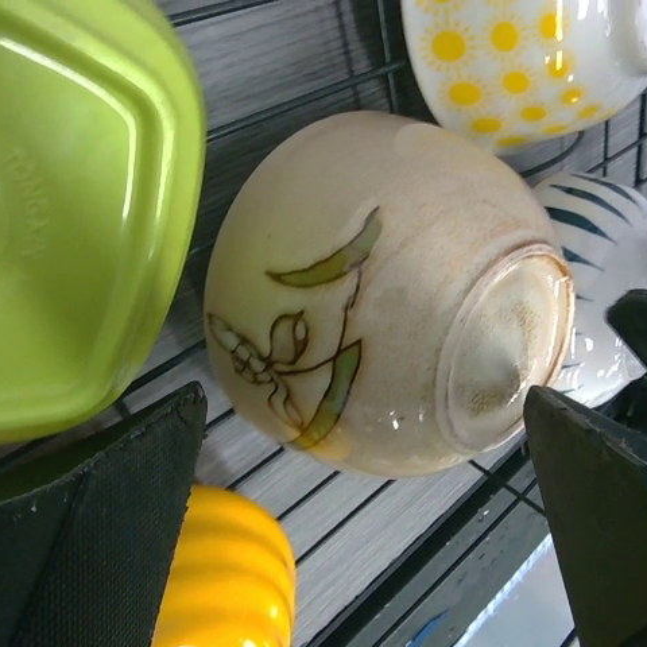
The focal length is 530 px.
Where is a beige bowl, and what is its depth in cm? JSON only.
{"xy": [390, 299], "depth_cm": 12.1}
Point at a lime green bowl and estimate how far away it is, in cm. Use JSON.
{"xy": [78, 128], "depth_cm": 7.5}
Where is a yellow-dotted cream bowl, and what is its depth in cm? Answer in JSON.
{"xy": [512, 73], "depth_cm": 15.6}
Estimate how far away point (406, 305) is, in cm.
12.2
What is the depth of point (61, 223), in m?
0.078
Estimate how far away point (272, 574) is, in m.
0.166
